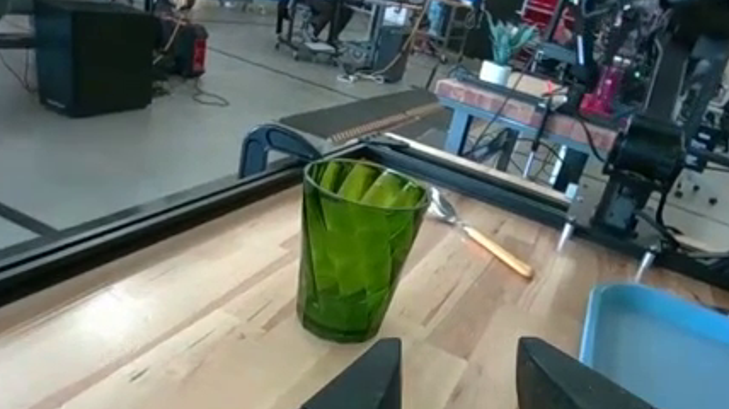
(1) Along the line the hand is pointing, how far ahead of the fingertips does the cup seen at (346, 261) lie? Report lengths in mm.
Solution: 256mm
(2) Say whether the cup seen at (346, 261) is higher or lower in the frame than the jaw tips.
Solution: higher
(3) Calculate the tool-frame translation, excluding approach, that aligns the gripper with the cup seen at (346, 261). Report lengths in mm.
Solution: left by 58mm; down by 67mm
